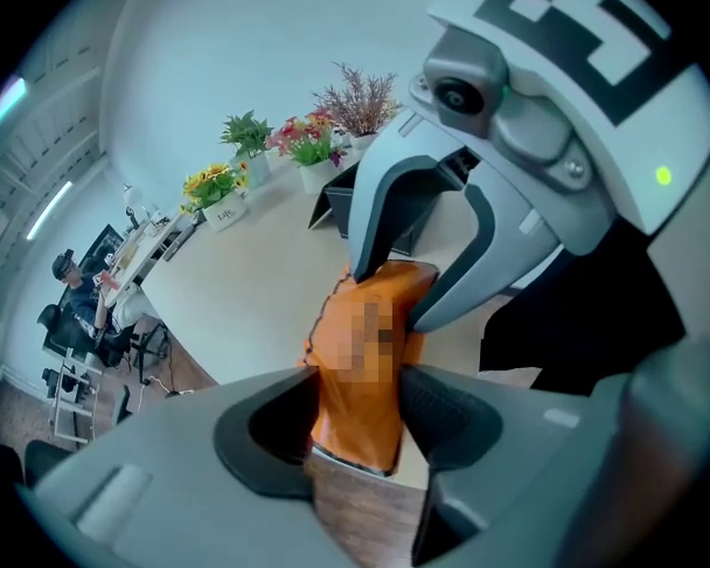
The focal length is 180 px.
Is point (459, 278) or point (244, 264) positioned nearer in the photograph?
point (459, 278)

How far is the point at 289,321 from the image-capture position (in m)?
0.23

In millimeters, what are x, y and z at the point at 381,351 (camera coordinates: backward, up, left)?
(-95, -38, -15)

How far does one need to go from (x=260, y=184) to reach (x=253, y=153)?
0.13 metres

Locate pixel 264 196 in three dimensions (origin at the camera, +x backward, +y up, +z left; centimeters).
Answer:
(-51.7, 28.8, 30.1)

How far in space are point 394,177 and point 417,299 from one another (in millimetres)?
77

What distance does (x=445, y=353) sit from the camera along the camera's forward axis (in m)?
0.17

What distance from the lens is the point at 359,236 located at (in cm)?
11.4

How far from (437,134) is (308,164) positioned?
41.5 centimetres

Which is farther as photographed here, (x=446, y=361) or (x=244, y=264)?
(x=244, y=264)

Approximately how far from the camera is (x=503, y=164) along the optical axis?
1.90 inches

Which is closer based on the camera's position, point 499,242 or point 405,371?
point 499,242

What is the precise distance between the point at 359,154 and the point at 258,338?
0.58 metres

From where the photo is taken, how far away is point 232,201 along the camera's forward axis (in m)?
0.43

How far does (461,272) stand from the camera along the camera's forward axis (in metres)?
0.08

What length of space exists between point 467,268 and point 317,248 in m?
0.26

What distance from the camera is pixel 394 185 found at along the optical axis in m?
0.09

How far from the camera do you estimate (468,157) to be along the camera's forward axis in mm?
61

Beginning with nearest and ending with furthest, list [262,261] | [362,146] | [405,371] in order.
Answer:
[405,371], [262,261], [362,146]

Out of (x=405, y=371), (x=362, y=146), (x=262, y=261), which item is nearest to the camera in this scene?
(x=405, y=371)

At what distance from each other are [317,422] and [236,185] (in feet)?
1.88

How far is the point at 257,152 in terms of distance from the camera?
1.843 feet

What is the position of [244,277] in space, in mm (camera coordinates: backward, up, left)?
(-300, 12, 206)
